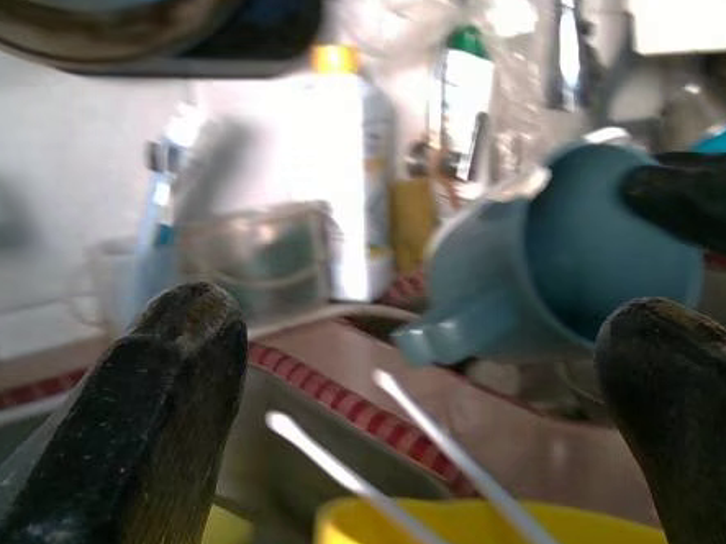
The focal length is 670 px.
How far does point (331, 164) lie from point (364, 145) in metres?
0.03

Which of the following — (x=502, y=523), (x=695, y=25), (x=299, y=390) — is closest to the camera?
(x=502, y=523)

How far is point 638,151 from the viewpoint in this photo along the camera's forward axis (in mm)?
258

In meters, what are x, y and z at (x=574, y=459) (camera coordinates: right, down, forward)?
(0.114, 0.101, 0.353)

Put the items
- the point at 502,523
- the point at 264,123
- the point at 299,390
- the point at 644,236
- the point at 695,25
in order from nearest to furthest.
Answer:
the point at 502,523 → the point at 644,236 → the point at 299,390 → the point at 264,123 → the point at 695,25

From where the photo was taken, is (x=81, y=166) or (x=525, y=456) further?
(x=81, y=166)

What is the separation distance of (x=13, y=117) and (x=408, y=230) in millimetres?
390

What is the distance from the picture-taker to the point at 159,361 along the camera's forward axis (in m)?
0.07

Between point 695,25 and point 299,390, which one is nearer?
point 299,390

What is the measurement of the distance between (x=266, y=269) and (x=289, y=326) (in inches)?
2.26

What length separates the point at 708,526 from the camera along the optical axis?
7.4 centimetres

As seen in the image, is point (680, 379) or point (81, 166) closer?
point (680, 379)

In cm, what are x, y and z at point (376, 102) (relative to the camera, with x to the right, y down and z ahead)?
(1.2, -15.3, 59.1)

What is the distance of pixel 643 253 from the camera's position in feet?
0.86

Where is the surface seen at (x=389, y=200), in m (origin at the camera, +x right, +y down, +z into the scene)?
(0.028, -0.076, 0.696)

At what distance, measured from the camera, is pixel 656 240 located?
0.845 feet

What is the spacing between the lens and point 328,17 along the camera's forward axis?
25.56 inches

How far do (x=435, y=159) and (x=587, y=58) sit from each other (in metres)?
0.19

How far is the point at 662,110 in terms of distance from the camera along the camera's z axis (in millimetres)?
857

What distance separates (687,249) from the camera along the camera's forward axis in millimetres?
250

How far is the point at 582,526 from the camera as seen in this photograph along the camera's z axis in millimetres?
221

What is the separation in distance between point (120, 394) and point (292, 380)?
419 mm

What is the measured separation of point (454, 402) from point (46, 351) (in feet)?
1.10
